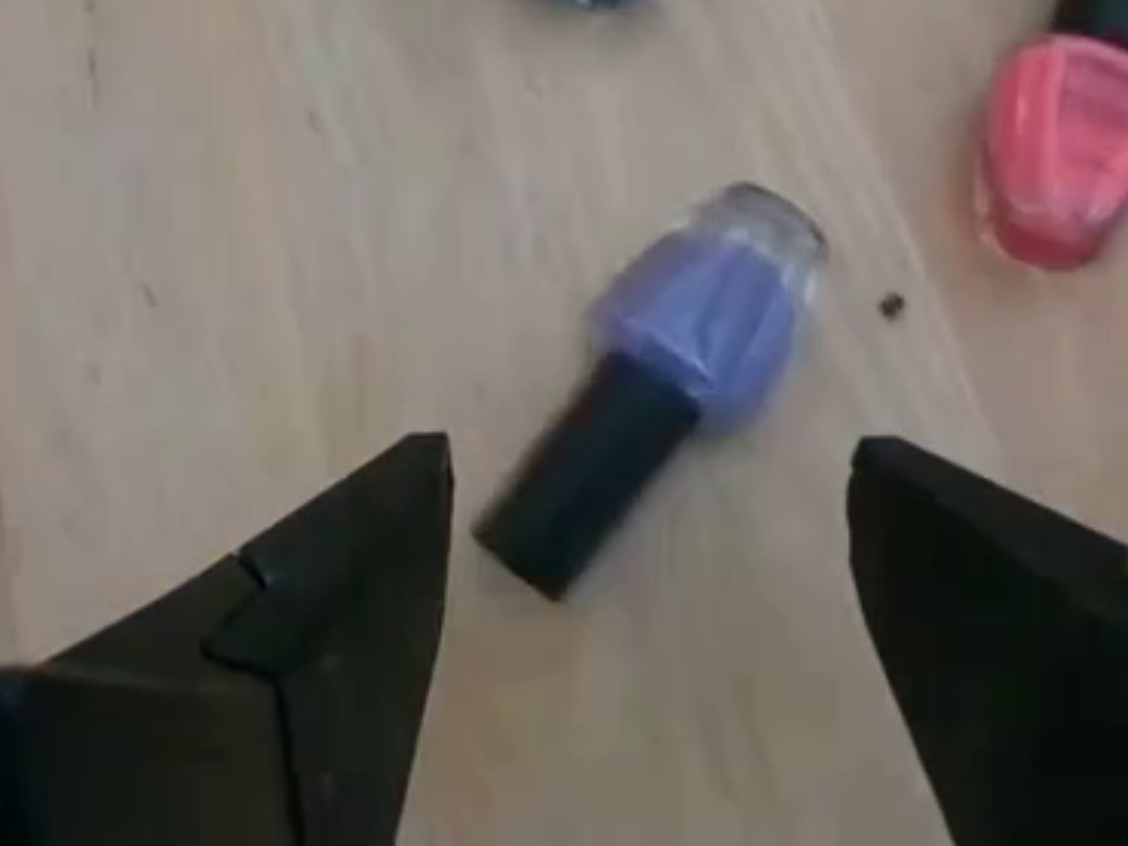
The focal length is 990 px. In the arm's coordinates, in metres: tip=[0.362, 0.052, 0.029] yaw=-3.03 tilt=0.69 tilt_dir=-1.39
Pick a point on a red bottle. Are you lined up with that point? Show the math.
Red bottle: pixel (1083, 105)
Spot straight below the gripper: (638, 490)
Error right in the picture ≈ 0.065 m
Error up in the picture ≈ 0.054 m
Picture right, in the arm's axes = (cos(yaw), sin(yaw)) = (cos(-3.03), sin(-3.03)) = (-0.994, -0.111)
Picture up, in the arm's axes = (-sin(yaw), cos(yaw)) = (0.111, -0.994)
Move = error right × picture right + error up × picture up = 0.065 × (-0.994, -0.111) + 0.054 × (0.111, -0.994) = (-0.059, -0.061) m
New position = tip + move = (0.362, 0.052) + (-0.059, -0.061) = (0.303, -0.009) m
Distance to move = √((-0.059)² + (-0.061)²) = 0.085 m
Lined up (within 0.02 m)? 0.085 ≥ 0.02, so no
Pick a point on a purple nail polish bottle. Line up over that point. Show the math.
Purple nail polish bottle: pixel (703, 311)
Spot straight below the gripper: (638, 490)
Error right in the picture ≈ 0.010 m
Error up in the picture ≈ 0.023 m
Picture right, in the arm's axes = (cos(yaw), sin(yaw)) = (cos(-3.03), sin(-3.03)) = (-0.994, -0.111)
Picture up, in the arm's axes = (-sin(yaw), cos(yaw)) = (0.111, -0.994)
Move = error right × picture right + error up × picture up = 0.010 × (-0.994, -0.111) + 0.023 × (0.111, -0.994) = (-0.007, -0.024) m
New position = tip + move = (0.362, 0.052) + (-0.007, -0.024) = (0.355, 0.028) m
Distance to move = √((-0.007)² + (-0.024)²) = 0.025 m
Lined up already (within 0.02 m)? 0.025 ≥ 0.02, so no
